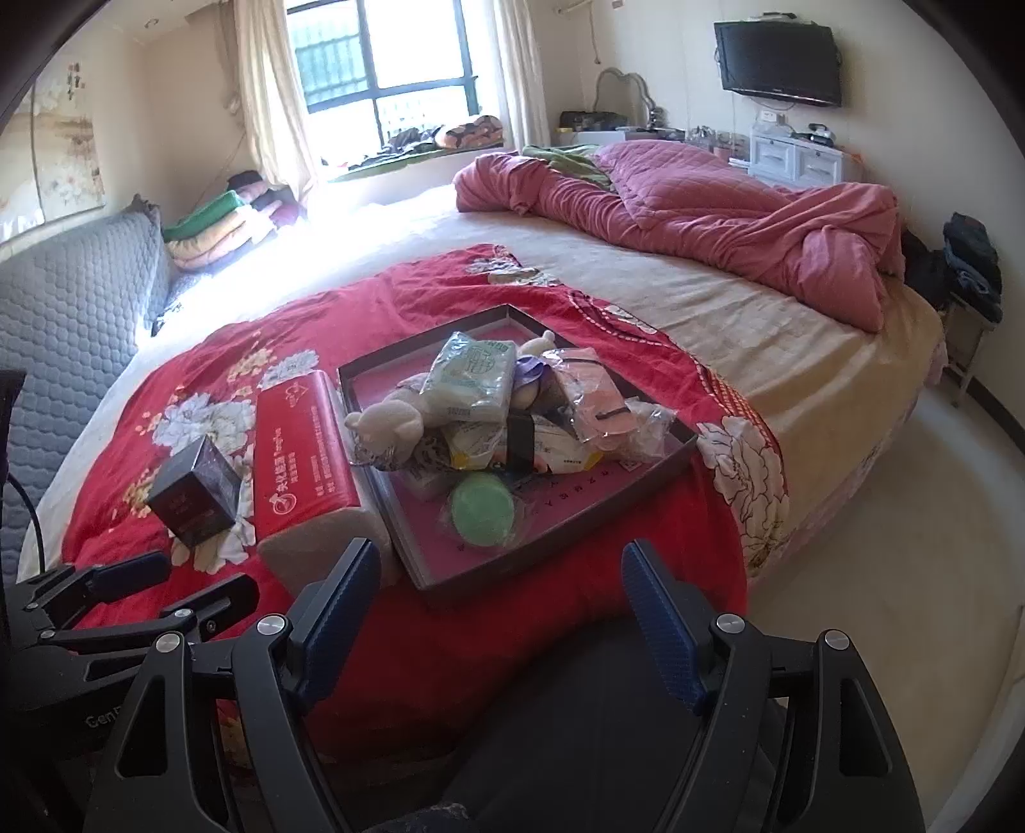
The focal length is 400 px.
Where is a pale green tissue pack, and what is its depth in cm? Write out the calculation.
Pixel: (475, 379)
Edges: (427, 376), (511, 389)
Size in pixels = sqrt((511 - 427)^2 + (389 - 376)^2) = 85 px
True size ≈ 5.6 cm
Distance = focal length * true size / size in pixels = 400 * 5.6 / 85 = 26.4 cm
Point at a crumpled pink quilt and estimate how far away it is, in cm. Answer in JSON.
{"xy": [705, 212], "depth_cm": 61.5}
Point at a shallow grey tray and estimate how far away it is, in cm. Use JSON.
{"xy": [435, 562], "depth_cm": 25.5}
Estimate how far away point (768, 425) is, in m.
0.31
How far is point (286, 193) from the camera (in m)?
1.96
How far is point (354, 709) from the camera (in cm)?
20.1
